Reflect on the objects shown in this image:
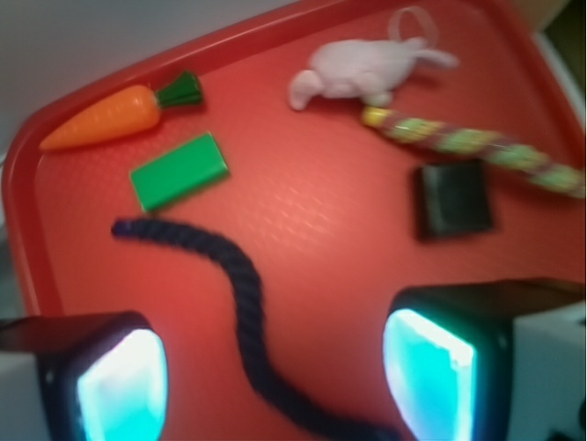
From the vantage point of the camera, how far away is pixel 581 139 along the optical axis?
19.0 centimetres

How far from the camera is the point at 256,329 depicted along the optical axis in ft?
0.604

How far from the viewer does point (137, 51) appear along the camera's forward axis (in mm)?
199

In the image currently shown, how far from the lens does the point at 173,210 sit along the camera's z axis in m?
0.203

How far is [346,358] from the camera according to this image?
18.7 cm

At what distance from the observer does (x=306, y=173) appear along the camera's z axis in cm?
20.3

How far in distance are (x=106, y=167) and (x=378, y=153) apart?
0.190 metres

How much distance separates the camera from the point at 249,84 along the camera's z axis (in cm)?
21.3

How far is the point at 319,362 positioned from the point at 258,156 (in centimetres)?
14.0

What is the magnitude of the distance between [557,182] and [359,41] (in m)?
0.147

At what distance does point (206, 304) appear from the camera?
0.195m

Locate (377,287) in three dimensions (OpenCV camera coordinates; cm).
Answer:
(6.3, 4.0, 19.2)

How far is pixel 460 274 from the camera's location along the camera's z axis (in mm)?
190

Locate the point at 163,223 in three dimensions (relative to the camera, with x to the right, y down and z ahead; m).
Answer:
(-0.074, -0.001, 0.193)

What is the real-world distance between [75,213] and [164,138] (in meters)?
0.082

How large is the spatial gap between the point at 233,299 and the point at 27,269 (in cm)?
14.0

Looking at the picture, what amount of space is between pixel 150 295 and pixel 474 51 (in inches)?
11.41

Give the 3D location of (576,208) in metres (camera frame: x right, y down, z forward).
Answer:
(0.209, -0.012, 0.191)
